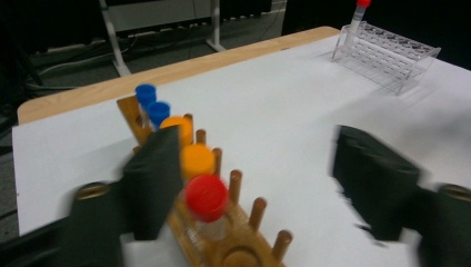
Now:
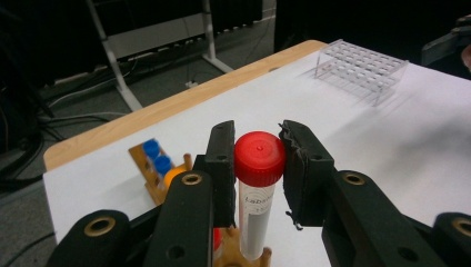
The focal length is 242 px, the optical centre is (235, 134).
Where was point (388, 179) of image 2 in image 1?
hidden
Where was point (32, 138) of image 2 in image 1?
[17, 105]
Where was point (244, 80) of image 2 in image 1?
[254, 57]
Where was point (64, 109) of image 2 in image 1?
[55, 79]
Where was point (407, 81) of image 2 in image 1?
[430, 75]
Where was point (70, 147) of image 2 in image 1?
[51, 104]
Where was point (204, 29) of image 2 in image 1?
[211, 12]
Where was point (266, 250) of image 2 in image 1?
[284, 235]
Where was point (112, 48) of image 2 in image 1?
[112, 19]
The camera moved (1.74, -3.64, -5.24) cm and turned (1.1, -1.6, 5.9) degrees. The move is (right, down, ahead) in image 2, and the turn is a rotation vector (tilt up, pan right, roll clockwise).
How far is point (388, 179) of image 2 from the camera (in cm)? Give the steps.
Same point in image 1: hidden, so can't triangulate
Depth by eye ≈ 35.0 cm
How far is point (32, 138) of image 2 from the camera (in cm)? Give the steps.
Same point in image 1: (17, 105)
Lens distortion: small
Without the rotation = (17, 105) rotated by (-1.1, 1.6, -5.9) degrees = (28, 132)
Shift in y = 132 - 138 = -6 px, too small to triangulate
Depth by eye ≈ 137.5 cm
